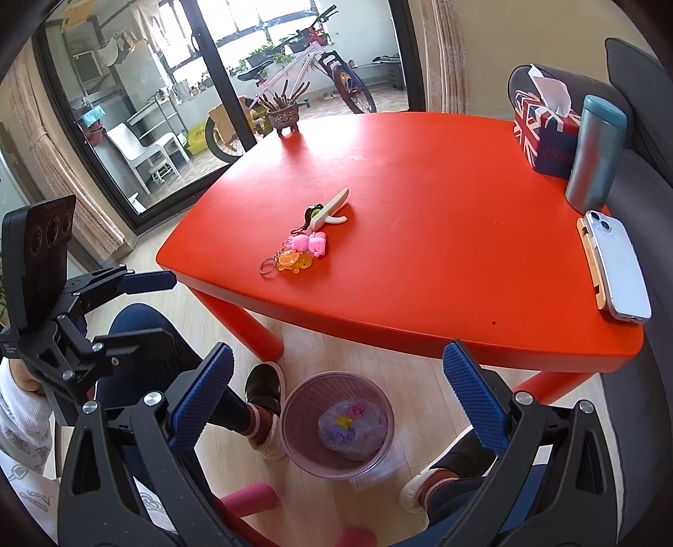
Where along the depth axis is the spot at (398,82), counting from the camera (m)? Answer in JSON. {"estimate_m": 2.045}
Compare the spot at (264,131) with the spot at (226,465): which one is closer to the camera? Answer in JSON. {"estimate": "spot at (226,465)"}
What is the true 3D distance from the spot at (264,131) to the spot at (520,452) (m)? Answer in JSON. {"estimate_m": 1.963}
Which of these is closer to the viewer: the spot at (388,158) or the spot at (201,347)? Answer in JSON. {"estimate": "spot at (388,158)"}
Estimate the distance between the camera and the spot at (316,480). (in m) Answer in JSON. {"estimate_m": 0.492}
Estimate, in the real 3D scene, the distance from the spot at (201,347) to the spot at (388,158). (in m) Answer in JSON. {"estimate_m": 0.859}
